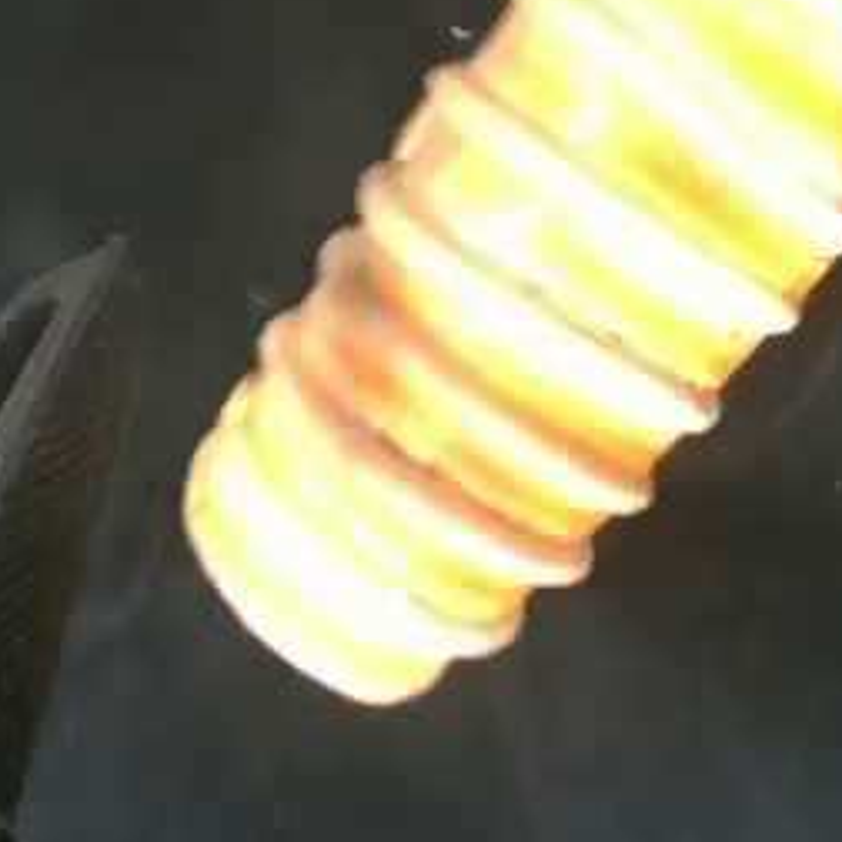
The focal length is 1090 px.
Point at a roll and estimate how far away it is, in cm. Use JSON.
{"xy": [596, 235], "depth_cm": 14.1}
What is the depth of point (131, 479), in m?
0.20
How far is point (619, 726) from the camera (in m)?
0.21
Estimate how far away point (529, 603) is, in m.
0.21
